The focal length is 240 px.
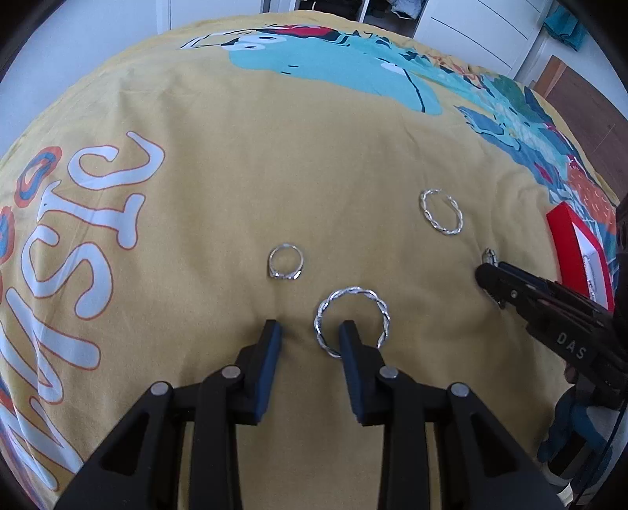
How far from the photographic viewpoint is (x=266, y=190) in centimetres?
13.6

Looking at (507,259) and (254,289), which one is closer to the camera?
(254,289)

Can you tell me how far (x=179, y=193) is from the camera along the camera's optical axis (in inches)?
4.92

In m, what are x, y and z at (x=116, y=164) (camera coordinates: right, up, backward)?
(-0.144, 0.074, -0.123)

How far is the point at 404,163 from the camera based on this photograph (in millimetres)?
167

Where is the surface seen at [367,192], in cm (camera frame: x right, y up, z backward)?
(3.6, 4.6, -14.7)

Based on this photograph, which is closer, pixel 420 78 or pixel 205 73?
pixel 205 73

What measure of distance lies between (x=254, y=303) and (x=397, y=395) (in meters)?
0.073

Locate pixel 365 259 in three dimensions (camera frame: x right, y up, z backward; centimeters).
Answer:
(2.9, 0.3, -12.8)

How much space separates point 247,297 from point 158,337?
48mm

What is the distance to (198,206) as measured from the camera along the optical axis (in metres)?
0.124

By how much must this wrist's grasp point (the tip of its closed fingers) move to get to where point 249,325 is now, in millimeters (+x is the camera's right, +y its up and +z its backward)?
(-28, 8, 27)

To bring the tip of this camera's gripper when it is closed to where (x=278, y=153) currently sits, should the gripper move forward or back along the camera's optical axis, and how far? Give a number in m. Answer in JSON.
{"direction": "forward", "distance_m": 0.019}

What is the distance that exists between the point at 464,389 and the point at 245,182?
0.490ft

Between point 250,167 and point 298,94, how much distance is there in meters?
0.114

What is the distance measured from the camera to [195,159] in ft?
0.453

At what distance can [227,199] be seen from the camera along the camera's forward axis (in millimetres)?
129

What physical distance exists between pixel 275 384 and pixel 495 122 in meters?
0.528

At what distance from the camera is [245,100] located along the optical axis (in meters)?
0.174

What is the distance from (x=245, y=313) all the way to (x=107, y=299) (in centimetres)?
7.6

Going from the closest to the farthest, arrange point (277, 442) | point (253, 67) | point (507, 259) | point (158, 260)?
point (277, 442) → point (158, 260) → point (507, 259) → point (253, 67)

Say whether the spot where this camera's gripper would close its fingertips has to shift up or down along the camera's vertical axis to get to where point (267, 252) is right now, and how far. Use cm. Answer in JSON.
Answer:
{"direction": "up", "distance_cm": 4.1}

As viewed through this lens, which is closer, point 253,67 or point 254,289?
point 254,289

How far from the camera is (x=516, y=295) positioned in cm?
11.4

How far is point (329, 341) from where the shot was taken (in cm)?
10.8

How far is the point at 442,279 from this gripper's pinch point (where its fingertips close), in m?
0.085

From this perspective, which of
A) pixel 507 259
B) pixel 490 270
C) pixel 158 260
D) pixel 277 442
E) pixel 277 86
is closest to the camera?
pixel 277 442
